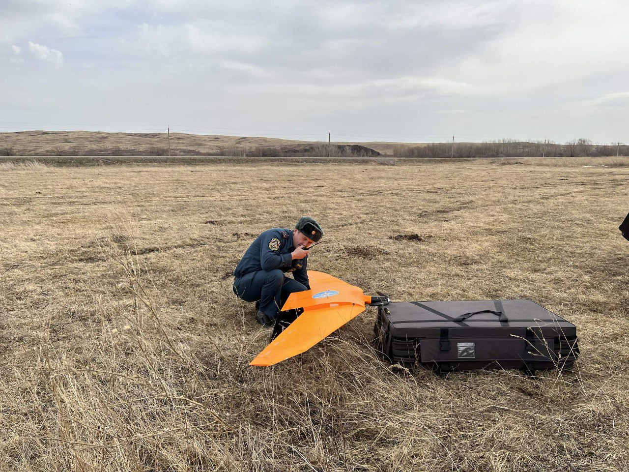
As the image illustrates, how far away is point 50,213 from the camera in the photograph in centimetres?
1076

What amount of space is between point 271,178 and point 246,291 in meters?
17.6

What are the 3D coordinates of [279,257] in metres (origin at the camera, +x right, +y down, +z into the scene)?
(-0.36, 0.22, 4.14)

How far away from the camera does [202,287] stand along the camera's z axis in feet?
18.3

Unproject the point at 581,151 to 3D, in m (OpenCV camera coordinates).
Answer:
(36.04, -11.39, 54.22)

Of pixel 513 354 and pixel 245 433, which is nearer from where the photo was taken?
pixel 245 433

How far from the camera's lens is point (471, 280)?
227 inches

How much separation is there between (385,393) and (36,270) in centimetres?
582

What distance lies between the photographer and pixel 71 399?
2.64 meters

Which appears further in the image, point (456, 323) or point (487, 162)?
point (487, 162)

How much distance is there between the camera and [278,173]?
2439 centimetres

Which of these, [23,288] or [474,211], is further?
[474,211]

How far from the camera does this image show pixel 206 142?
78250mm

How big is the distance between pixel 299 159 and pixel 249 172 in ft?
34.5

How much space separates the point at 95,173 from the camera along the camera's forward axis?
22.7m

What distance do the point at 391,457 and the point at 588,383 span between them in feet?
6.17

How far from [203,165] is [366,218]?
22.4 metres

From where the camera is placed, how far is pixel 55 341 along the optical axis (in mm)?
3943

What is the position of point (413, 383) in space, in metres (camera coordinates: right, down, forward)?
(0.77, 1.15, 3.12)

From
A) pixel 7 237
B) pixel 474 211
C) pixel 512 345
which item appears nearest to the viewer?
pixel 512 345

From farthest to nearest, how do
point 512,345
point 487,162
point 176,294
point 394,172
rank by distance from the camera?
1. point 487,162
2. point 394,172
3. point 176,294
4. point 512,345

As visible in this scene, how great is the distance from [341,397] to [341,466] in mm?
621

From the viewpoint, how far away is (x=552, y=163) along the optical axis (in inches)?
1293
